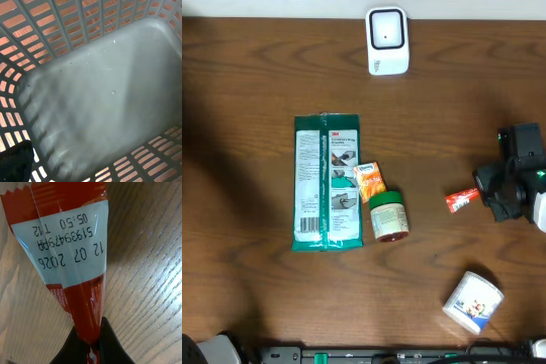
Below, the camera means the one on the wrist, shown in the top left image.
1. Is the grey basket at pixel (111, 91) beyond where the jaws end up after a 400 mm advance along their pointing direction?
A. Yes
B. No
B.
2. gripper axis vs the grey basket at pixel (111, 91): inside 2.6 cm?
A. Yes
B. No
B.
